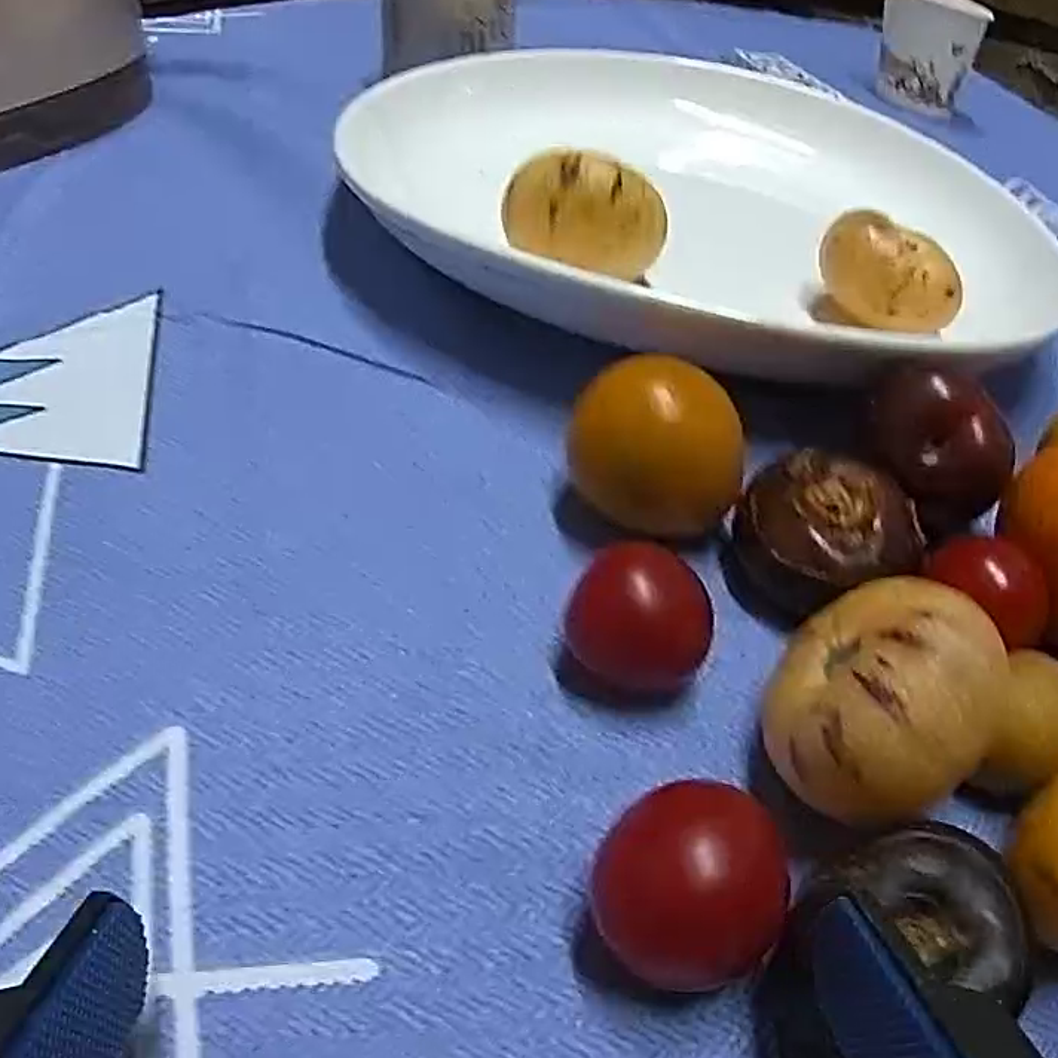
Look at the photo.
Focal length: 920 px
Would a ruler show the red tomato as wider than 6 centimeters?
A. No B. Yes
A
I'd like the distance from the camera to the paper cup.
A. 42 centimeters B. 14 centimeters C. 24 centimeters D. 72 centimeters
A
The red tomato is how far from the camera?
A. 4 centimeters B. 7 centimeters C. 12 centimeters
C
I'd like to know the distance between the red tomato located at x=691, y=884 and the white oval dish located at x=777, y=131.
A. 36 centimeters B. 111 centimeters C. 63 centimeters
A
